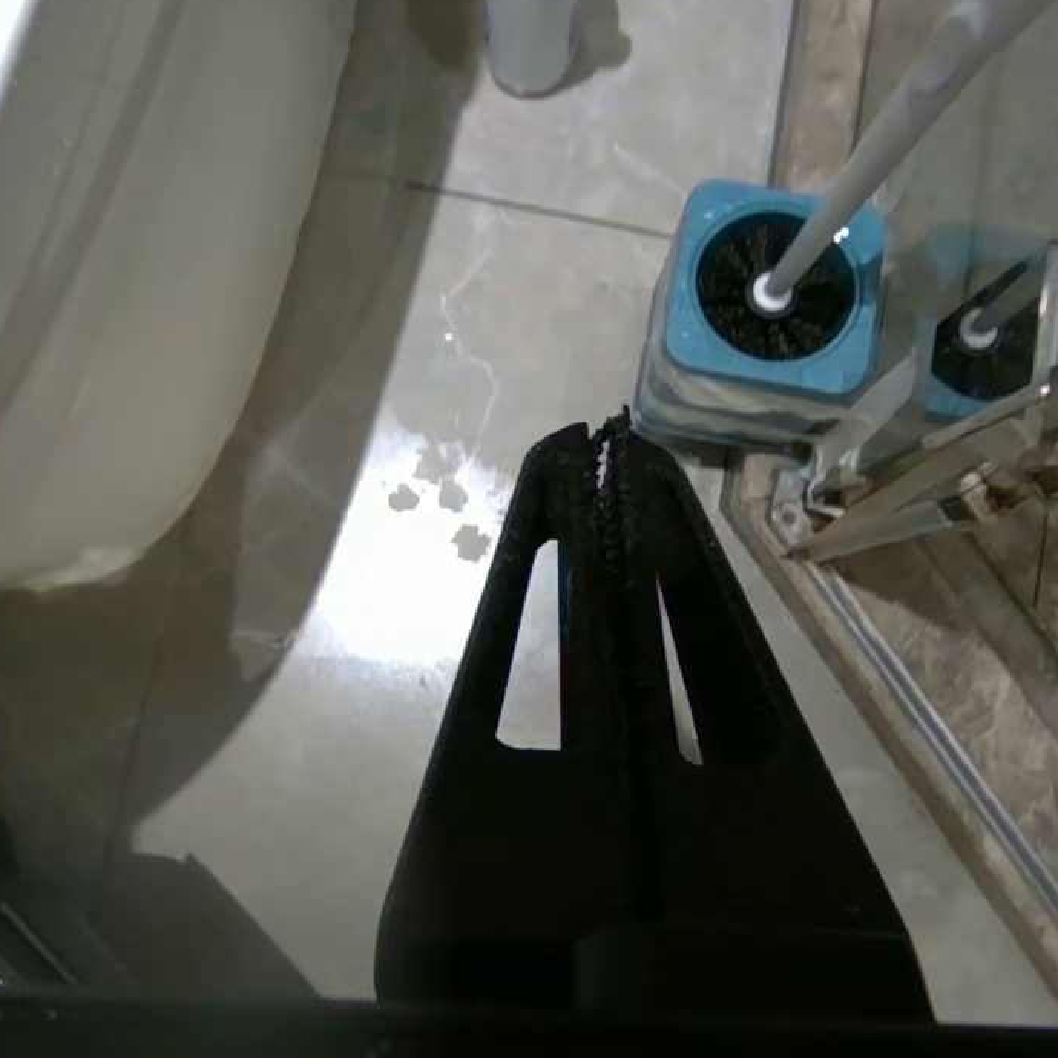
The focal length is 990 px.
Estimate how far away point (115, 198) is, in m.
0.363
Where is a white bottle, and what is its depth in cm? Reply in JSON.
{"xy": [532, 40], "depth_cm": 59.3}
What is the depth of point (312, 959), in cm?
59.3
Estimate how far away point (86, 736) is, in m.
0.614
